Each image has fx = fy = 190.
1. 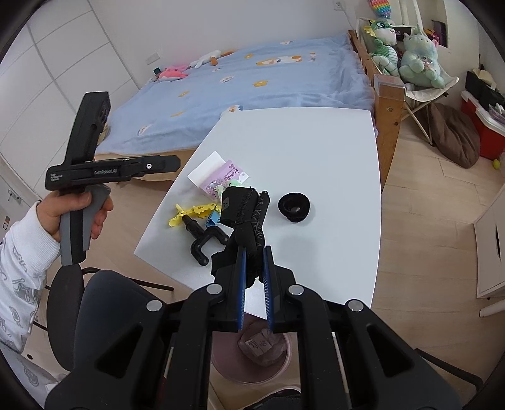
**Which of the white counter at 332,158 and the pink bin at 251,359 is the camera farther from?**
The pink bin

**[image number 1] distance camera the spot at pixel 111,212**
49.8 inches

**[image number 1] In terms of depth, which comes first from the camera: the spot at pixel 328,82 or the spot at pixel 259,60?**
The spot at pixel 328,82

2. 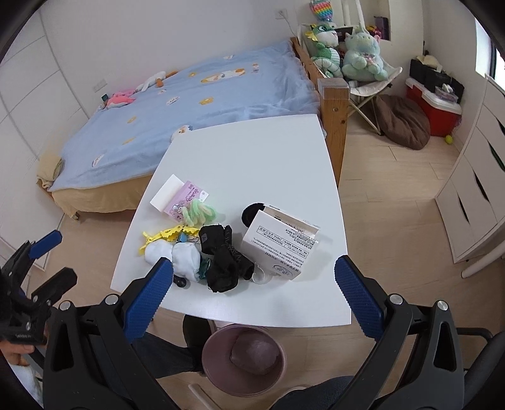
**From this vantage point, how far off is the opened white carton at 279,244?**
6.9 inches

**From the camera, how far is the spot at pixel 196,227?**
10.3 inches

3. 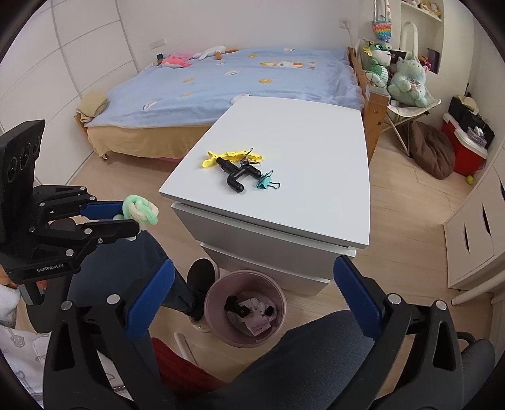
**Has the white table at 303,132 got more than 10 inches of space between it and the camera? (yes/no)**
Yes

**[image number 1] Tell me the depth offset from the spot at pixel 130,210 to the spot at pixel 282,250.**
-37.9 inches

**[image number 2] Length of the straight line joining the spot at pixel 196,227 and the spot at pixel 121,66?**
76.7 inches

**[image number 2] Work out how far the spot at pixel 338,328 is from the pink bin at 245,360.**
12.7 inches

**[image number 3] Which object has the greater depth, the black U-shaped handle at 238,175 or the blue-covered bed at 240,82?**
The blue-covered bed

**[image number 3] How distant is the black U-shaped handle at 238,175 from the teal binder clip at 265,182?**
1.8 inches

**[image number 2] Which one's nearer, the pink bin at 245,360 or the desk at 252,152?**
The desk

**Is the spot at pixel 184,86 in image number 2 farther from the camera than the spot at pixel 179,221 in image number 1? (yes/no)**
Yes

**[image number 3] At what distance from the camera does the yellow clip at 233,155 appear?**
12.9 inches

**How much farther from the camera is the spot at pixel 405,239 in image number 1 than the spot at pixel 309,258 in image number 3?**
9.7 inches

